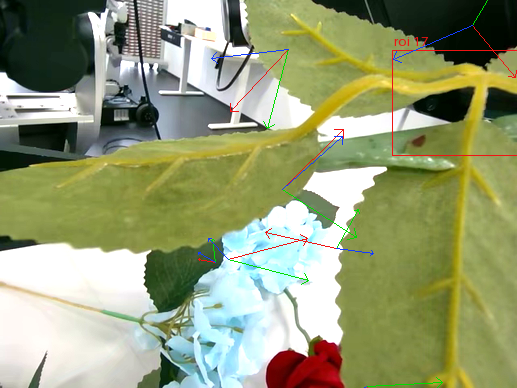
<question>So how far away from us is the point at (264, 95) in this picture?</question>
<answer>3.502m</answer>
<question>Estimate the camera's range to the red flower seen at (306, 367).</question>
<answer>0.264m</answer>
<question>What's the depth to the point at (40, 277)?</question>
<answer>0.354m</answer>
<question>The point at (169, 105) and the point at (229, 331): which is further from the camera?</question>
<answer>the point at (169, 105)</answer>
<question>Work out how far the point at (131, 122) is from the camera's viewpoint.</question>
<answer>2.930m</answer>
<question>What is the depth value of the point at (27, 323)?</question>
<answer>0.306m</answer>
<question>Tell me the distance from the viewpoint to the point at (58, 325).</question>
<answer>0.310m</answer>
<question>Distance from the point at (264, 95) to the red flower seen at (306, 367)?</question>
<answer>3.448m</answer>
